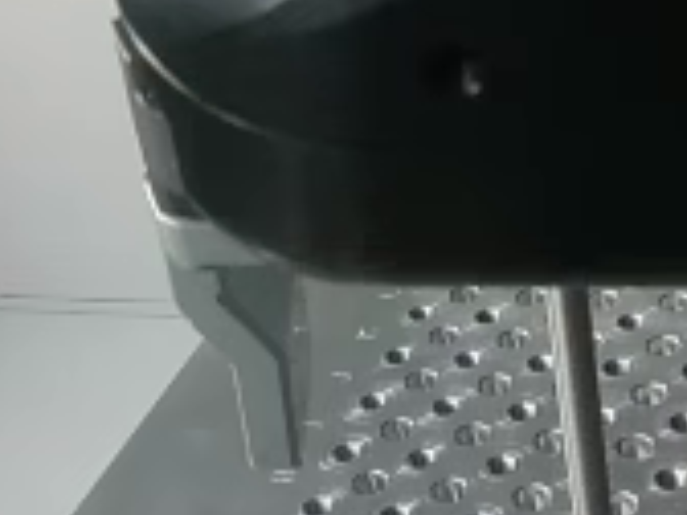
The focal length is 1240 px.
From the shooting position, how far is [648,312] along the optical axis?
330 mm

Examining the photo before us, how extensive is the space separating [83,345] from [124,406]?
0.579ft

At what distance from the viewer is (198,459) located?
317 mm

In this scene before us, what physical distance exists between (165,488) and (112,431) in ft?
4.152

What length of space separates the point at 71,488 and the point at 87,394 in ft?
0.596

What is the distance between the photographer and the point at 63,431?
1564 millimetres

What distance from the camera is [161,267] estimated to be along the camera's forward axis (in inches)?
67.07

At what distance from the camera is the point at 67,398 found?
1.626 metres

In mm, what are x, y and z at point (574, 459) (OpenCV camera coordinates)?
(45, 39, 237)

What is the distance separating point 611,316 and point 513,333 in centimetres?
2.7

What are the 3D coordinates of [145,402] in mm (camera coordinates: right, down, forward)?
(-251, 184, 1584)

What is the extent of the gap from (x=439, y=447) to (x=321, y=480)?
30 millimetres

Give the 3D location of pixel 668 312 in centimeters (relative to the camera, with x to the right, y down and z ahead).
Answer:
(8.7, 1.5, 32.8)

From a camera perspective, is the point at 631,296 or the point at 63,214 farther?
the point at 63,214

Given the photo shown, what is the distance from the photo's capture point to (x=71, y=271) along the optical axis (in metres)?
1.753

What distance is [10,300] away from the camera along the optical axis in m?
1.823

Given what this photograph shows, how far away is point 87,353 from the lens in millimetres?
1702

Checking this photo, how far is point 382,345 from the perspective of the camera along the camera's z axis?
0.343 metres

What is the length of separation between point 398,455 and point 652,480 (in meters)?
0.062
